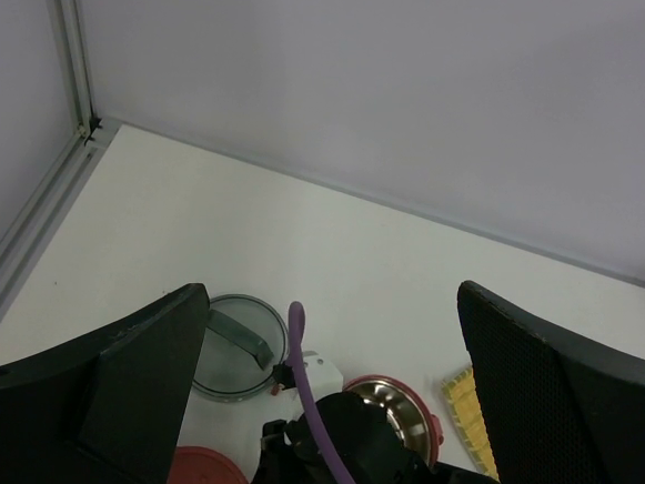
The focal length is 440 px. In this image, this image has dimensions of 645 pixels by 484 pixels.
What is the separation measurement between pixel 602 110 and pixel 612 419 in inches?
26.85

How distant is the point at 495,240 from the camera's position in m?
0.845

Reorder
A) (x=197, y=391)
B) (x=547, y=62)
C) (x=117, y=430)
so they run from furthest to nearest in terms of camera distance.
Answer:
(x=547, y=62) → (x=197, y=391) → (x=117, y=430)

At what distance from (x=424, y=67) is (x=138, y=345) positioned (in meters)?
0.587

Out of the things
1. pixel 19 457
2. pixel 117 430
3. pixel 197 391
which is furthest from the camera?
pixel 197 391

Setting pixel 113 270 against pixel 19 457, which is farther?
pixel 113 270

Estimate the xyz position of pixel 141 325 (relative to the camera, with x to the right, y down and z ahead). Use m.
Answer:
(-0.043, 0.020, 0.104)

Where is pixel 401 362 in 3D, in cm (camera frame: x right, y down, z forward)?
(11.6, 17.7, 63.7)

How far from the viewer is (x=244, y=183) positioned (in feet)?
2.392

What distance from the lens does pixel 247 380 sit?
0.528 m

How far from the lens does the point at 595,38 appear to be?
53.0 cm

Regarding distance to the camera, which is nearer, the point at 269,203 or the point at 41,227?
the point at 41,227

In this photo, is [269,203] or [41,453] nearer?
[41,453]

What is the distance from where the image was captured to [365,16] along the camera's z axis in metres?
0.546

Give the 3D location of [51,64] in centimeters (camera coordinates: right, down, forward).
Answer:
(-38.0, -24.9, 60.3)

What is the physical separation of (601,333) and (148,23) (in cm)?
87.5

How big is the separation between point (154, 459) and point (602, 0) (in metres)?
0.632

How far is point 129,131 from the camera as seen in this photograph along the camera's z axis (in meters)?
0.718

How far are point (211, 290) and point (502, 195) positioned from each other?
524 millimetres

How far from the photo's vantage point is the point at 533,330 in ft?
0.322

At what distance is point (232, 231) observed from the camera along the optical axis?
2.208ft

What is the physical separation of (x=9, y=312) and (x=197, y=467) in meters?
0.294

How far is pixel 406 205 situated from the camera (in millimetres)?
808
